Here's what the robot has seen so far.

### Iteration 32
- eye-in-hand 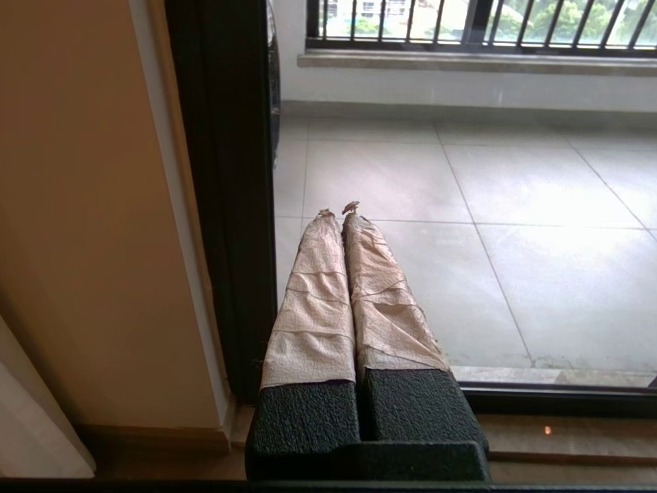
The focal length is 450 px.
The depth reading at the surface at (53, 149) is 0.415 meters.
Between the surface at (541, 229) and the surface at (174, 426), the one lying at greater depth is the surface at (541, 229).
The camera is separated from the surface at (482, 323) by 1.187 meters.
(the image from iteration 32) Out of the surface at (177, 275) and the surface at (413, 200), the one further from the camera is the surface at (413, 200).

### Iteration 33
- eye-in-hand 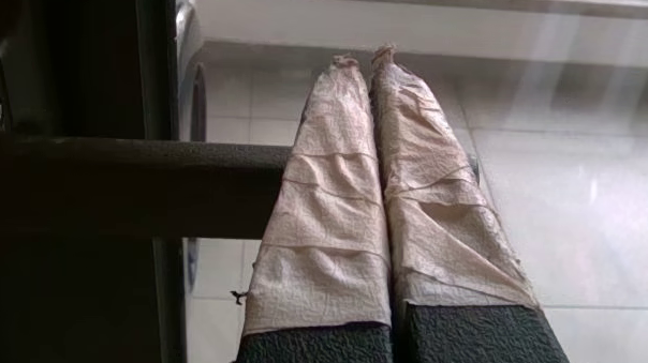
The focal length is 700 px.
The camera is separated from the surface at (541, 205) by 1.636 meters.
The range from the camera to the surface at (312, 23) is 1.759 meters.

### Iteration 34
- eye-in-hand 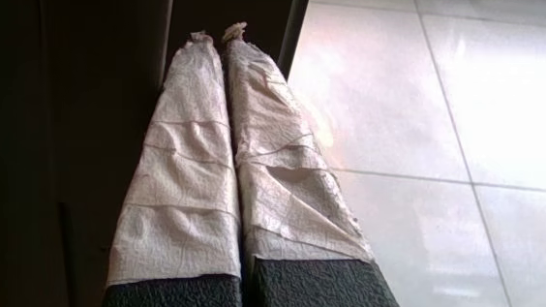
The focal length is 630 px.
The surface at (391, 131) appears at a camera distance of 1.431 meters.

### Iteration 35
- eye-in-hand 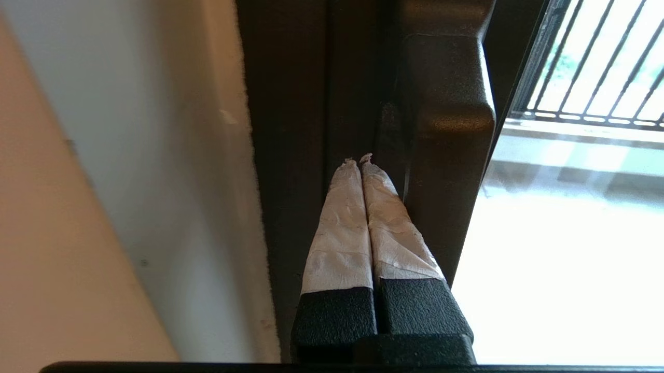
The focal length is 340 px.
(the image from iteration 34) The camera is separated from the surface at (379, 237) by 1.260 meters.
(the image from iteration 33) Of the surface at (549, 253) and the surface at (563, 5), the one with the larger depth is the surface at (563, 5).
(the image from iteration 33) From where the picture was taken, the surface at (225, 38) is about 1.775 meters away.
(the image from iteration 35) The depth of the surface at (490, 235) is 1.455 meters.
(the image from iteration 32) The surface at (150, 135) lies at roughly 0.418 meters from the camera.
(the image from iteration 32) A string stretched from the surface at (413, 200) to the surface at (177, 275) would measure 1.154 meters.
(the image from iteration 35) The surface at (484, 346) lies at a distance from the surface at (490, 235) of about 0.524 meters.
